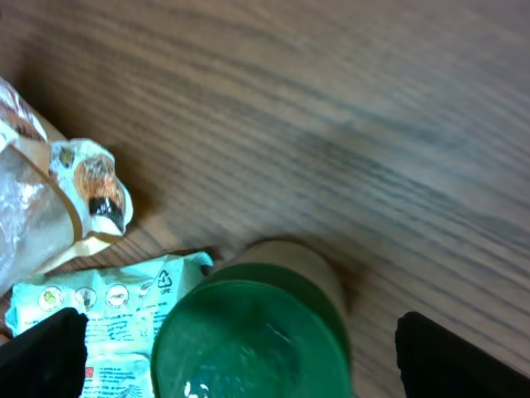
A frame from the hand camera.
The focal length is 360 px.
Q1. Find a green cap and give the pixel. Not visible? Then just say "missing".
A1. (252, 338)

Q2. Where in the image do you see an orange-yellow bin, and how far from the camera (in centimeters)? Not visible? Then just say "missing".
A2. missing

